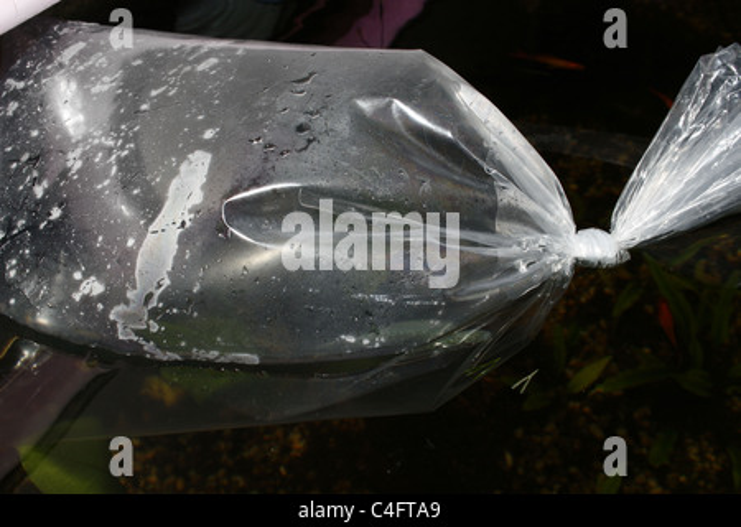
Kindly provide the distance between the submerged plant leaf at (x=71, y=468) and the plastic bag knot at (x=596, y=249).

32.7 cm

From where this photo was taken, how far away is the plastic bag knot?

52.5 cm

What's the camera depth reading for the submerged plant leaf at (x=71, y=468)?

60.3 cm

What's the depth to the point at (x=391, y=318)?

51.3 cm

How much distance separates the camera from the point at (x=511, y=305)?

53.8 cm

